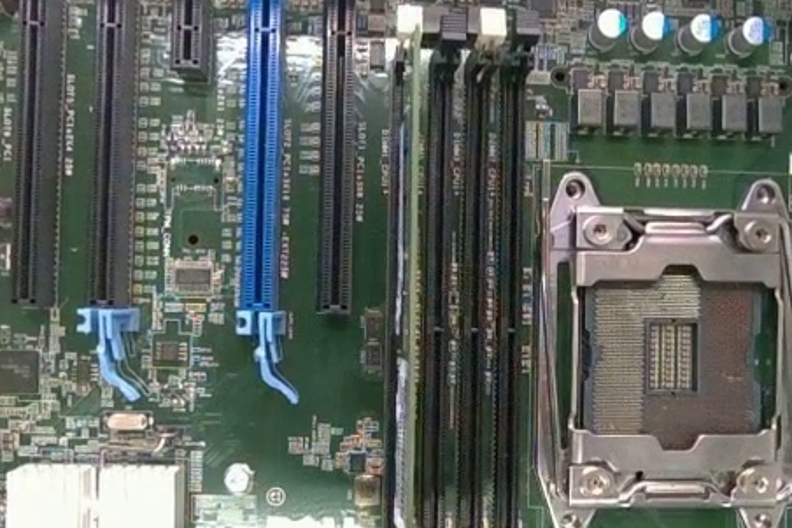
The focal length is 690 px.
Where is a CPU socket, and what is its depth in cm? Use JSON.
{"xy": [675, 388], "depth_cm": 19.5}
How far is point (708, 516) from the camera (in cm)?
19.7
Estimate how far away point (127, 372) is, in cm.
19.1
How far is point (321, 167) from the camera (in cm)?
19.4
